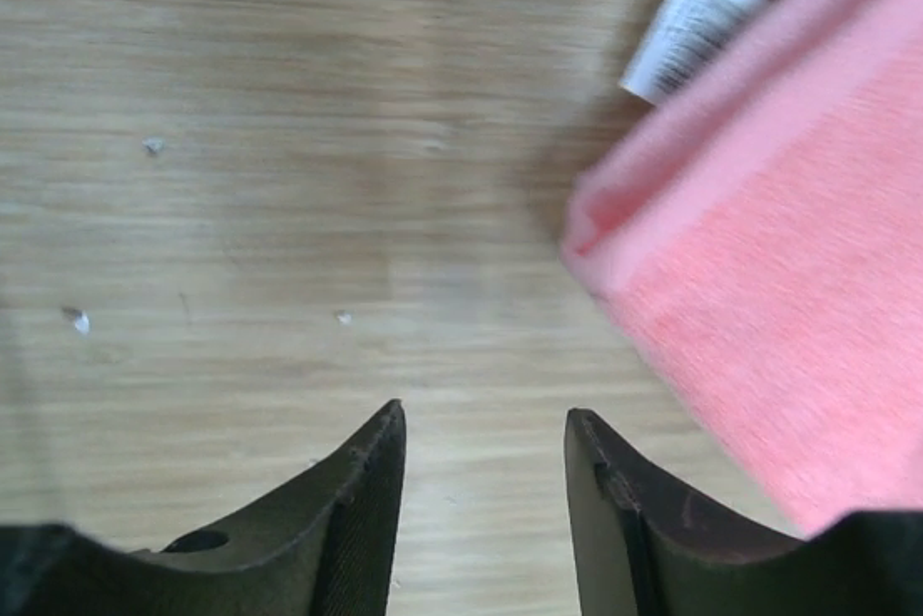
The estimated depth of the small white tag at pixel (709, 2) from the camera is 15.0cm.
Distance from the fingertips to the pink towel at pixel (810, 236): 9.4cm.
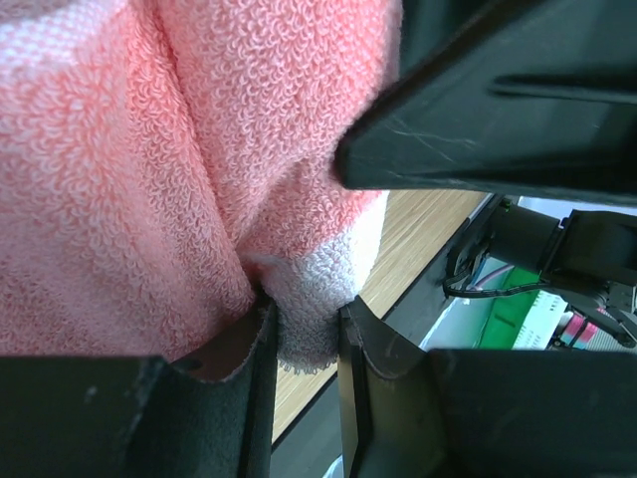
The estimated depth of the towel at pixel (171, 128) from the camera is 8.8cm.
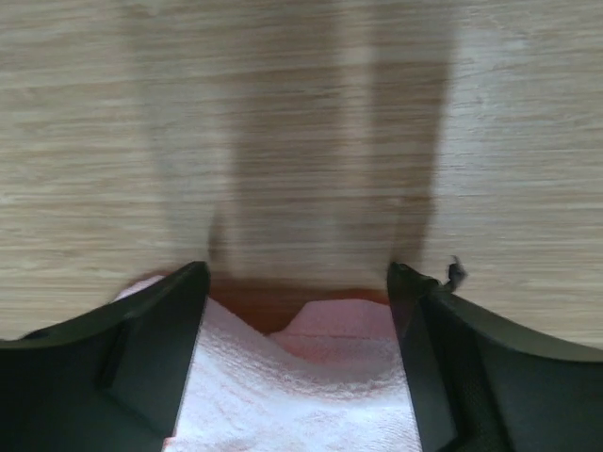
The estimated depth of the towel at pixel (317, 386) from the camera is 15.2cm.
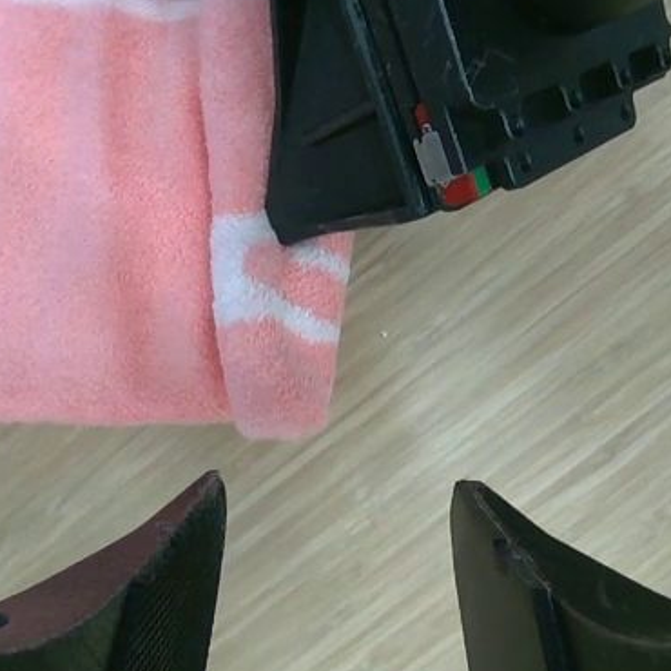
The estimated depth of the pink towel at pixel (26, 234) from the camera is 21.0cm.
